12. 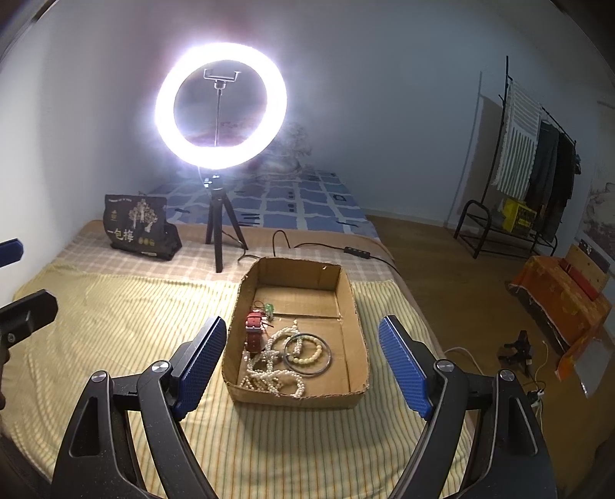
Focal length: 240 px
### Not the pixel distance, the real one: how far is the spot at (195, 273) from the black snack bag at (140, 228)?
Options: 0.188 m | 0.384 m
0.188 m

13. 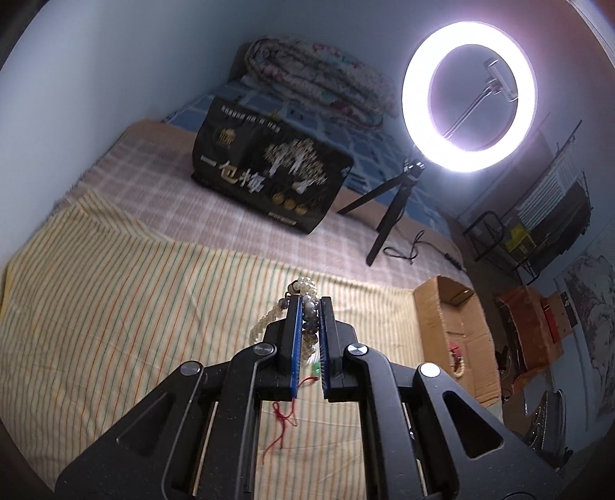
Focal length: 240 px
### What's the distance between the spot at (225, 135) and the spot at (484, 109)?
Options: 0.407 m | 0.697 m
0.407 m

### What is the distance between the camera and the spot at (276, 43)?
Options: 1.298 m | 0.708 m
0.708 m

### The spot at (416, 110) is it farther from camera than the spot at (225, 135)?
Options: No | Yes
No

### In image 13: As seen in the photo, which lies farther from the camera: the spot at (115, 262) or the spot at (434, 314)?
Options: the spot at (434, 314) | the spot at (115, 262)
the spot at (434, 314)

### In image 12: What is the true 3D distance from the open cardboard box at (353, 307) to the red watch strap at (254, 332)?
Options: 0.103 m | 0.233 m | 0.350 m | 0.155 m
0.155 m

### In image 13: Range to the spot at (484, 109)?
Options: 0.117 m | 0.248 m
0.248 m

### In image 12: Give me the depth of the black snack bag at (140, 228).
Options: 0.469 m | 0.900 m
0.469 m

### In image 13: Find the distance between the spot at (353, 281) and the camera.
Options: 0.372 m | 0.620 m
0.372 m

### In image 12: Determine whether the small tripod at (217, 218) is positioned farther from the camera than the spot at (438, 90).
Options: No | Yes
No

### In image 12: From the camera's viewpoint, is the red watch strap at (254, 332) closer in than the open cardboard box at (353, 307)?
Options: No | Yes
Yes

